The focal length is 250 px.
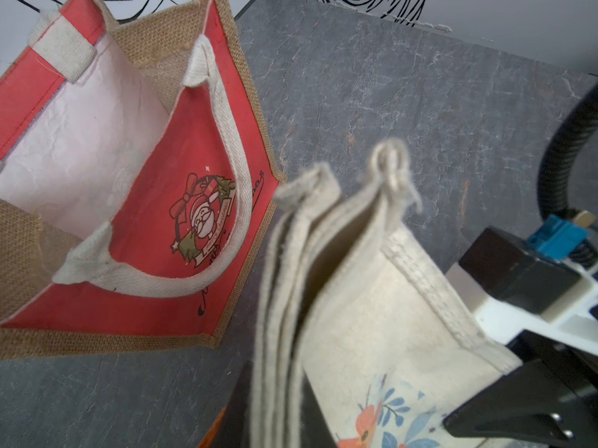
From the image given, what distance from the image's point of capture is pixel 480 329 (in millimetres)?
133

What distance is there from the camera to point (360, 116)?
427 mm

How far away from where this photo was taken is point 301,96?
0.454 m

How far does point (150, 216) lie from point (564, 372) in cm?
27.6

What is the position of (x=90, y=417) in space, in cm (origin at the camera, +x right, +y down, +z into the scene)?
(-27.0, 23.5, 29.5)

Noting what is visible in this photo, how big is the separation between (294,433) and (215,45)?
0.229 meters

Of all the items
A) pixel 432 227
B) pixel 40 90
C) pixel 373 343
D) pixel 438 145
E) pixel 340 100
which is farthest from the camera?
pixel 340 100

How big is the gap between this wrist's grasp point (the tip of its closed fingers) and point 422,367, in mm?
101

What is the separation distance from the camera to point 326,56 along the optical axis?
48.2 centimetres

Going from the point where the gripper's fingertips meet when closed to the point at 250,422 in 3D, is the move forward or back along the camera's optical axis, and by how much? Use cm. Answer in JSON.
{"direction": "back", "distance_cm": 3.0}

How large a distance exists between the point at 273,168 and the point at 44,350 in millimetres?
299

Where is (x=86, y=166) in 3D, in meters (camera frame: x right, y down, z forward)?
(-0.218, -0.056, 0.236)

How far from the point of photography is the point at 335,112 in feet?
1.425

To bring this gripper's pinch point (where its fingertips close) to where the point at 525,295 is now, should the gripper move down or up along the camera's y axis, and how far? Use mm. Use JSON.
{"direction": "up", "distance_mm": 20}

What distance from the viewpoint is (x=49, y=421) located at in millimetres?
296

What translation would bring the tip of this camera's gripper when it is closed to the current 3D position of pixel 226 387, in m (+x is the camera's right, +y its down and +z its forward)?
(-0.080, 0.138, 0.205)

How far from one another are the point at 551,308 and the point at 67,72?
379 millimetres

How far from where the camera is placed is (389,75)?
0.453m

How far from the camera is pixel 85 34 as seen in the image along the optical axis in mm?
214

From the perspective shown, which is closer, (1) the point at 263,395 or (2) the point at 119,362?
(1) the point at 263,395

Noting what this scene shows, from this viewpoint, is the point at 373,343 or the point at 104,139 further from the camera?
the point at 104,139

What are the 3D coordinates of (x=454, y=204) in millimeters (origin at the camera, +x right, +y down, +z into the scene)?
(207, -25, 362)

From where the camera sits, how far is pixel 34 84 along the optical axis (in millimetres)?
194

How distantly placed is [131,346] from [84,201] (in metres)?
0.158

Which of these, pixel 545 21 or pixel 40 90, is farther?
pixel 545 21

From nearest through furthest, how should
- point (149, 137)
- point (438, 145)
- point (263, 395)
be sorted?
point (263, 395) → point (149, 137) → point (438, 145)

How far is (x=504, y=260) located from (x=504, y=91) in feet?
1.370
